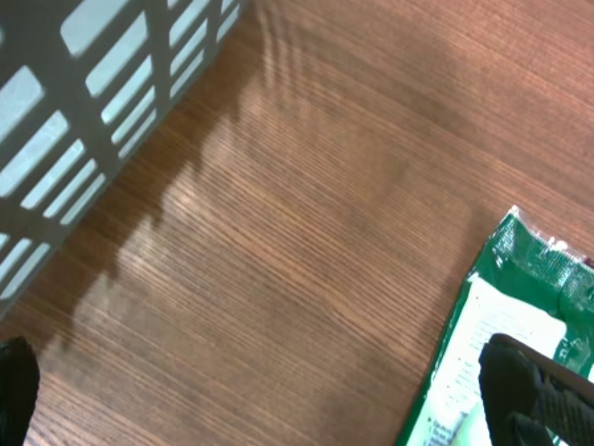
Prompt: Which is the closer one to the gripper tips, the grey basket at x=17, y=69 or the green packet at x=541, y=295?
Response: grey basket

